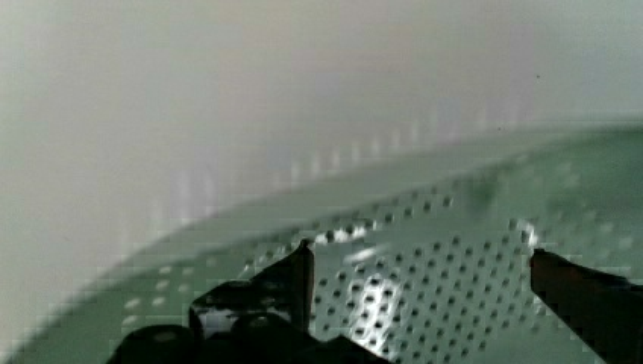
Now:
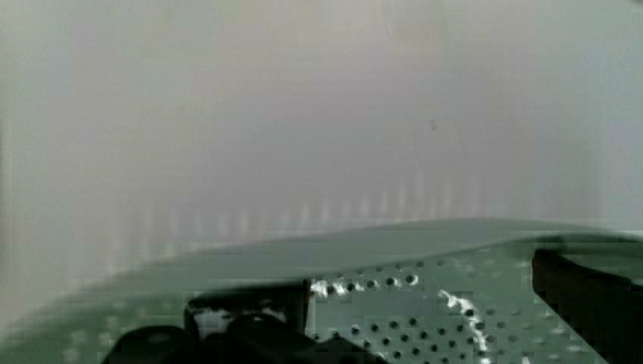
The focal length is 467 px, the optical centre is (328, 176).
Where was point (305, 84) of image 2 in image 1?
out of view
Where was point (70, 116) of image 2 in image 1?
out of view
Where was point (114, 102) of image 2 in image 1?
out of view
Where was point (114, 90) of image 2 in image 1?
out of view
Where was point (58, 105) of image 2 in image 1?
out of view
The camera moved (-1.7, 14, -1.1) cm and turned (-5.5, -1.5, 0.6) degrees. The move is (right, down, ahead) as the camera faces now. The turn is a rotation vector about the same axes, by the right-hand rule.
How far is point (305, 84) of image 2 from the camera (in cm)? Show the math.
Same point in image 1: out of view, so can't triangulate
Estimated depth ~ 24.5 cm
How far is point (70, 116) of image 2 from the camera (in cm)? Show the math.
Same point in image 1: out of view, so can't triangulate
Estimated depth ~ 22.8 cm
